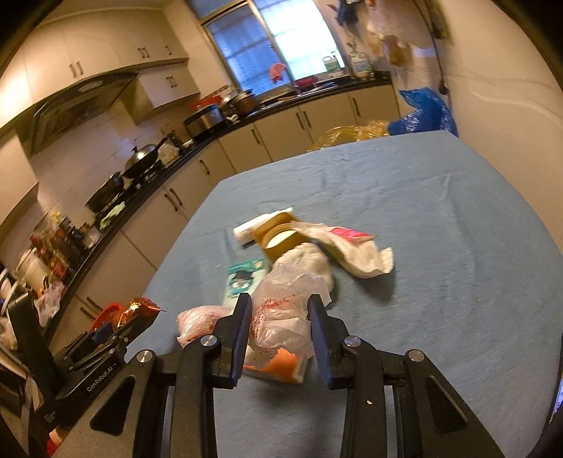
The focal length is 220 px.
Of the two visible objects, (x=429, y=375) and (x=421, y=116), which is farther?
(x=421, y=116)

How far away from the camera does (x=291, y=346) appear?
0.09m

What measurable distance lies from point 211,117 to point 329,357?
1877mm

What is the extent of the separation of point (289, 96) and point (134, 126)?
139.1 cm

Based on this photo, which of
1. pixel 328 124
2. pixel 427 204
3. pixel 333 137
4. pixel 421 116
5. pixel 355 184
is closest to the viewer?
pixel 427 204

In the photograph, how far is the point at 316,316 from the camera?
0.308ft

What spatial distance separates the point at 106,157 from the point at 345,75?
2.08 metres

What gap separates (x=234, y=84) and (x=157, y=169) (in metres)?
1.24

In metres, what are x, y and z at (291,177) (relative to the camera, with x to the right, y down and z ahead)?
(0.033, -0.147, 0.468)

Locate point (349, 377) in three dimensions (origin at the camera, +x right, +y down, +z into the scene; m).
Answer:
(0.025, 0.046, 0.060)

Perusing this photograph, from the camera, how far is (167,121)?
5.588ft

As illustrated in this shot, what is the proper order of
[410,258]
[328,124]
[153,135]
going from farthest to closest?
[153,135] → [328,124] → [410,258]

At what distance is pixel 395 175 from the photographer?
328mm

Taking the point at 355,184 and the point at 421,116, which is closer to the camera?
the point at 355,184

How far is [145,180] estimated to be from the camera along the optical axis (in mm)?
1120

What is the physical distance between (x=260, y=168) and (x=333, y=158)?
221 mm

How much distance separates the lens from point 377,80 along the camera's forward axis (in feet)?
3.54

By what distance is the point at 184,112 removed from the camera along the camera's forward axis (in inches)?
75.01

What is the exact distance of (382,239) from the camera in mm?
245

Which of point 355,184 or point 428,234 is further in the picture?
point 355,184

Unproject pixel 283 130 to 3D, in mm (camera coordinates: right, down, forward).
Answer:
(46, -842, 1459)

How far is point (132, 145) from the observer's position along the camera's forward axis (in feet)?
4.47

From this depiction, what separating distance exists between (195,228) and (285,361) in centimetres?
39.7
